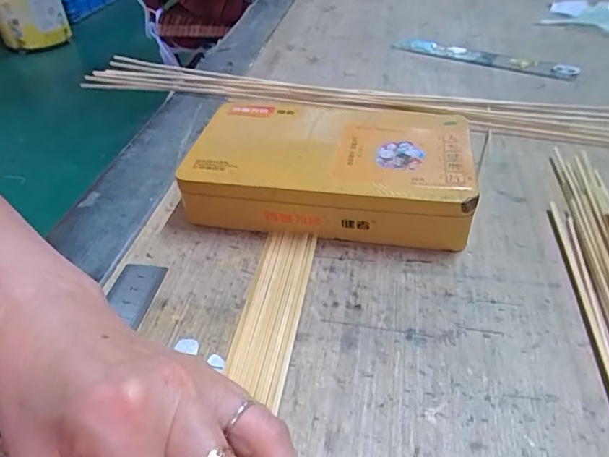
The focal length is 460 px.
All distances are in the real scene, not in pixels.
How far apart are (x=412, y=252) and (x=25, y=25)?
245.2 centimetres

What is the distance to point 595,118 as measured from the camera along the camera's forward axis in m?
0.38

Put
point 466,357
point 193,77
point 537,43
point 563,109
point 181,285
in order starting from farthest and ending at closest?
1. point 537,43
2. point 193,77
3. point 563,109
4. point 181,285
5. point 466,357

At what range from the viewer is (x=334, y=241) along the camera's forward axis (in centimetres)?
29.3

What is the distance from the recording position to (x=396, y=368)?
8.84 inches

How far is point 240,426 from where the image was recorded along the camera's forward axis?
174 millimetres

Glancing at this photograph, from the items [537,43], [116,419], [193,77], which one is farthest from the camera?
[537,43]

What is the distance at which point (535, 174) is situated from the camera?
0.34 metres

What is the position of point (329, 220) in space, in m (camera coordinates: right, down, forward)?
(0.015, -0.005, 0.283)

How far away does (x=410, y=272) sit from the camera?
272 mm

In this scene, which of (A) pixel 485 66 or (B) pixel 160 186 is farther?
(A) pixel 485 66

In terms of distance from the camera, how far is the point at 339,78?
47.9 cm

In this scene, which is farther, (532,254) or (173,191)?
(173,191)

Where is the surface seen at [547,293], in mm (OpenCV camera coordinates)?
(133, 36, 253)

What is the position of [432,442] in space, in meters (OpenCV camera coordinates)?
(0.054, 0.091, 0.197)

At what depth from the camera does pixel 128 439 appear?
147mm

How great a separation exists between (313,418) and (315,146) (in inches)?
6.76

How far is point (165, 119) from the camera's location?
16.57 inches

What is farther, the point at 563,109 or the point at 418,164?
the point at 563,109

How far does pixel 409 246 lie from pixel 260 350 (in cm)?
11.4

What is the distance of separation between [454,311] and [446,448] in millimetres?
75

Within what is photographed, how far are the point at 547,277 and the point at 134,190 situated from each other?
0.912 ft

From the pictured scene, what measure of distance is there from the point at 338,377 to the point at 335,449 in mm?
34
